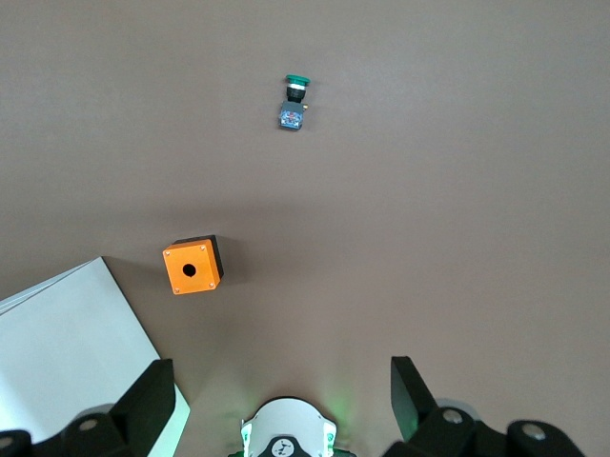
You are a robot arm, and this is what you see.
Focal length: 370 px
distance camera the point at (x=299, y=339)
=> 27.5 inches
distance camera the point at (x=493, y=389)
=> 28.5 inches
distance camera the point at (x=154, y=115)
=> 23.5 inches
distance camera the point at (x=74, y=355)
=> 20.0 inches
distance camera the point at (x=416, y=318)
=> 27.0 inches
